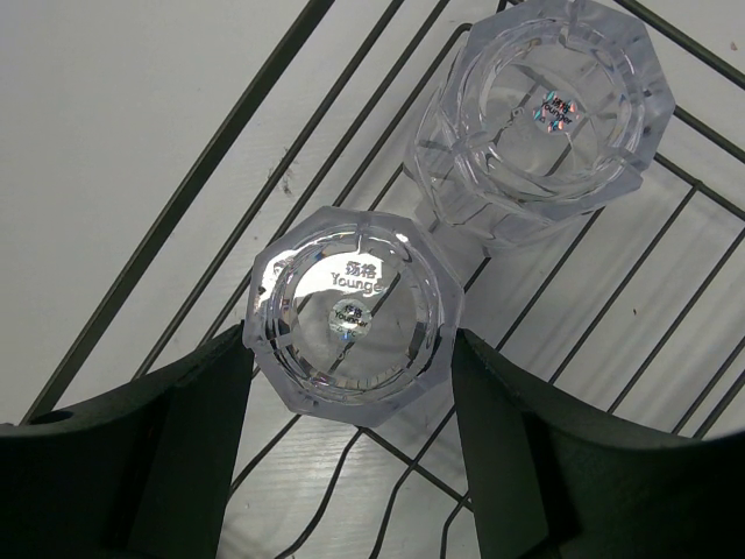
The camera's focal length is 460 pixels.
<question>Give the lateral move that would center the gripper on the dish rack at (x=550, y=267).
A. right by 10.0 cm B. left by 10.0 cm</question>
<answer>A</answer>
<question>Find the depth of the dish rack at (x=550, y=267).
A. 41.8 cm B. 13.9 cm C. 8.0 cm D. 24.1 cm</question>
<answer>D</answer>
